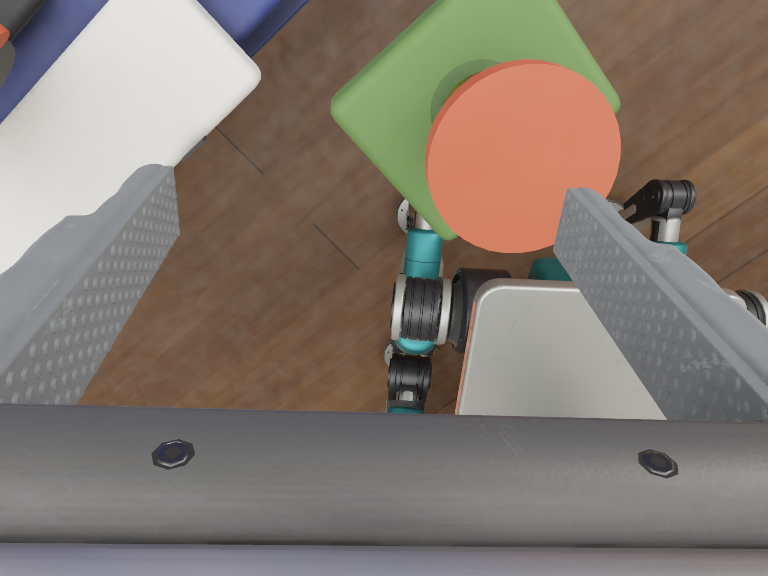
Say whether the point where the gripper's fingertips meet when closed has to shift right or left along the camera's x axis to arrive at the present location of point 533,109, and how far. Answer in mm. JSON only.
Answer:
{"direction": "right", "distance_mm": 67}

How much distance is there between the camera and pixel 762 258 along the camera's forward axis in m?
1.34

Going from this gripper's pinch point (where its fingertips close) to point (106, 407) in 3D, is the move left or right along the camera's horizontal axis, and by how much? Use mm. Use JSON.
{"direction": "left", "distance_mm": 31}

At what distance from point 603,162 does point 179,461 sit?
0.814 feet

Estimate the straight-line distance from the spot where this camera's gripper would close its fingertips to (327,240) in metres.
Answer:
1.07

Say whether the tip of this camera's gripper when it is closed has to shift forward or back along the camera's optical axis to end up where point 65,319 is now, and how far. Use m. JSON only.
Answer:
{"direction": "back", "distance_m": 0.086}

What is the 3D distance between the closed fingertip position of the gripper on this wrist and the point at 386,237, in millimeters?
1066

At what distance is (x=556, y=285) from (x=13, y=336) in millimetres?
717

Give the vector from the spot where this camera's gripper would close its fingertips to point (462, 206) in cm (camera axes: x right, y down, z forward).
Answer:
(4.0, -1.1, 7.3)

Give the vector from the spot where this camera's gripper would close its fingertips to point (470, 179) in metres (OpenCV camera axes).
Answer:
(0.042, -0.022, 0.067)

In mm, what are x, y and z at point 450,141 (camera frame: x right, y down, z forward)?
(29, -63, 265)

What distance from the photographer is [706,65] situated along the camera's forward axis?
1.14 m

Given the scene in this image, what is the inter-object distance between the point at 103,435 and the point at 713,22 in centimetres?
129.9

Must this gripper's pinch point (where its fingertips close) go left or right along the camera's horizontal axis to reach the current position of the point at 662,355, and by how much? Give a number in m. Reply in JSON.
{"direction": "right", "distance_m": 0.068}

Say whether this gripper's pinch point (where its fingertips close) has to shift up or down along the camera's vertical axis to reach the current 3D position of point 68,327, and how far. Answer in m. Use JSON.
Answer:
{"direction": "down", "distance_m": 0.034}

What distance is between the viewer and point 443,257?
4.259 feet

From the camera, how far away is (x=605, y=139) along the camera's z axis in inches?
10.55

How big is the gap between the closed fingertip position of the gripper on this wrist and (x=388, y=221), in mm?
1052

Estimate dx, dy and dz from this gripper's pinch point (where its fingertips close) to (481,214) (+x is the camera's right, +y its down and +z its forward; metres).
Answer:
(0.049, -0.008, 0.075)

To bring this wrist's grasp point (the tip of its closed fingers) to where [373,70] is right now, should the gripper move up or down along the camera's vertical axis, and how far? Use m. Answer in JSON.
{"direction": "up", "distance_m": 0.100}
